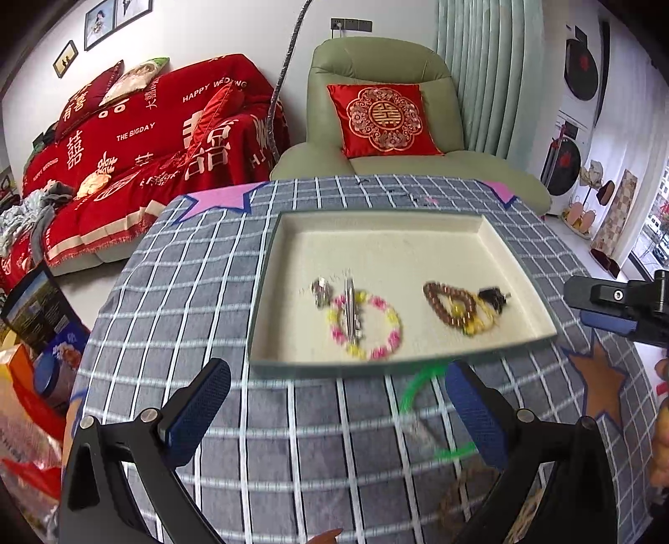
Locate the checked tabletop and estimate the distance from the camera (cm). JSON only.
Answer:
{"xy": [176, 293], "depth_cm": 26.3}

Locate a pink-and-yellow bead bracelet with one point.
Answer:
(368, 329)

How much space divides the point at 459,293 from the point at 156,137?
1.63 m

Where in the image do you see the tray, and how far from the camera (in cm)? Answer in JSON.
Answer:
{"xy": [268, 293], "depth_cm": 23.8}

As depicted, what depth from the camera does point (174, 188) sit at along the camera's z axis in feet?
2.51

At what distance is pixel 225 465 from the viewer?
0.14m

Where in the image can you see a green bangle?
(418, 385)

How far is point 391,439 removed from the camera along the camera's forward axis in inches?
6.44

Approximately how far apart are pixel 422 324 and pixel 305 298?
0.12m

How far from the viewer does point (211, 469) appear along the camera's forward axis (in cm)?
14.0

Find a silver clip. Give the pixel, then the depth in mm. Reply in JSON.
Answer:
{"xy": [350, 312], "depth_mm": 231}

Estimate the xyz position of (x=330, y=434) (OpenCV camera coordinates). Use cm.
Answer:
(-0.5, 10.8, 16.8)

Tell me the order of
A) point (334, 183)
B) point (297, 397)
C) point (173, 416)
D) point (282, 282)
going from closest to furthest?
point (173, 416) < point (297, 397) < point (282, 282) < point (334, 183)

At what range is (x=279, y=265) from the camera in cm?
27.9

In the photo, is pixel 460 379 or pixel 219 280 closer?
pixel 460 379

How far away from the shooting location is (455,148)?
3.383ft

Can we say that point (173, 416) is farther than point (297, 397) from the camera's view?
No

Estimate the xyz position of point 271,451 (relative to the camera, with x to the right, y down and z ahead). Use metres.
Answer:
(-0.048, 0.120, 0.157)

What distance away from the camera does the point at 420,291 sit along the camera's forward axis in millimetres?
261

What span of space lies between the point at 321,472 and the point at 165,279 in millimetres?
284

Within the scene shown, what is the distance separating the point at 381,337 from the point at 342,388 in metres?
0.06

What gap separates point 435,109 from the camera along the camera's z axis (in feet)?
3.08
